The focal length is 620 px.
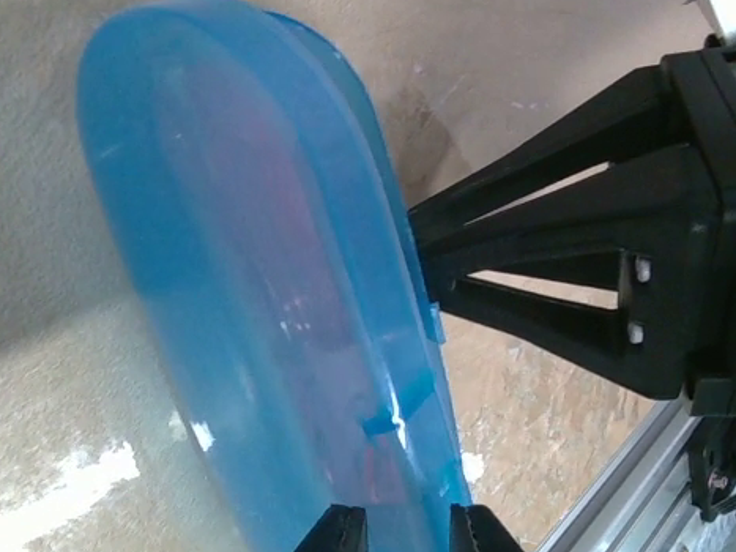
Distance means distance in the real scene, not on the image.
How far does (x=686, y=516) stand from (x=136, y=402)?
1.175ft

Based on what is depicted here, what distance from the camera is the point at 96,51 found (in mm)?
121

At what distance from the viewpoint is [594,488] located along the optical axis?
0.29 m

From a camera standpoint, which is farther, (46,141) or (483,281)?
(483,281)

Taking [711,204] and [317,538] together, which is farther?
[711,204]

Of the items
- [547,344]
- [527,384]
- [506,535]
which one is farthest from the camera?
[527,384]

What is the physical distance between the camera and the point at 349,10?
0.552 ft

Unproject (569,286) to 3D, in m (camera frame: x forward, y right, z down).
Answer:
(0.250, 0.083, 0.004)

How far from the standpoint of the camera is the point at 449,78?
0.20m

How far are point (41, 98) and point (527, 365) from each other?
183mm

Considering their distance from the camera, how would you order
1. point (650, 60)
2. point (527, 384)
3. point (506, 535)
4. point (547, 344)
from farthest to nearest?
point (650, 60) → point (527, 384) → point (547, 344) → point (506, 535)

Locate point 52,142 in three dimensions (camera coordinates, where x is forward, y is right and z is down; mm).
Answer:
(126, -62, -26)

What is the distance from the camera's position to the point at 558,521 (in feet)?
0.88

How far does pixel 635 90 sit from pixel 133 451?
5.98 inches

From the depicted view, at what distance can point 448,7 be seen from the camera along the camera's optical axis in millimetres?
192

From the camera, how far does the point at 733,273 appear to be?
0.420ft

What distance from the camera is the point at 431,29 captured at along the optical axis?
0.19 metres

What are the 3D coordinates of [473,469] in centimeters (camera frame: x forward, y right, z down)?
(22.3, 3.9, 7.2)

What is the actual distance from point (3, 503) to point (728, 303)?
0.16 m

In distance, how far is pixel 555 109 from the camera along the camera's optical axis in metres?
0.23

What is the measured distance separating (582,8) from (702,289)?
14.8 cm

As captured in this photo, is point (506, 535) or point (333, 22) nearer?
point (506, 535)

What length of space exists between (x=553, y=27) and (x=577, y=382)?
144 mm
